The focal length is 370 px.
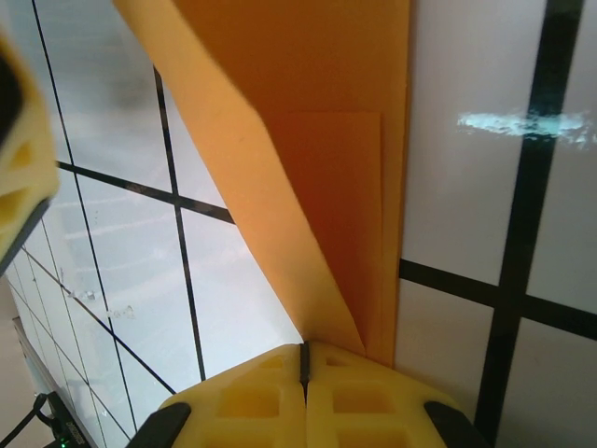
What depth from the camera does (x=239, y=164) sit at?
0.274 ft

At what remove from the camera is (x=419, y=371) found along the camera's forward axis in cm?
7.4

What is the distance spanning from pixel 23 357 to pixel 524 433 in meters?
0.812

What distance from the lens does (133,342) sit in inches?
7.75

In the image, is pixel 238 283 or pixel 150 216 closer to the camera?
pixel 238 283

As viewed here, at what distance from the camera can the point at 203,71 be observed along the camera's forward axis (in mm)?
77

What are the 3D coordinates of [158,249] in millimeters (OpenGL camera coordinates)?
(-54, -8, -143)

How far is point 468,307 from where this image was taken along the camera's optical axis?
0.063 meters

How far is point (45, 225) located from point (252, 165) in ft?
0.834

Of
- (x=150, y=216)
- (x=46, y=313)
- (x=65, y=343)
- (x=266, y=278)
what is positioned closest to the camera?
(x=266, y=278)

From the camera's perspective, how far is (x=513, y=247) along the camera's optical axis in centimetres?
5.6

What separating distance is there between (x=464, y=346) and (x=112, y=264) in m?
0.172

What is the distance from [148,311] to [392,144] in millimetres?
145

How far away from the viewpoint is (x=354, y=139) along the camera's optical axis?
6.5cm

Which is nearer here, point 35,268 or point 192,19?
point 192,19

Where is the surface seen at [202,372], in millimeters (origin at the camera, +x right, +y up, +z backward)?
(-38, -58, -146)

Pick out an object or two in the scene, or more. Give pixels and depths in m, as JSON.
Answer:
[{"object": "folded paper", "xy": [317, 140], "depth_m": 0.069}]

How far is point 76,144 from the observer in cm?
17.4
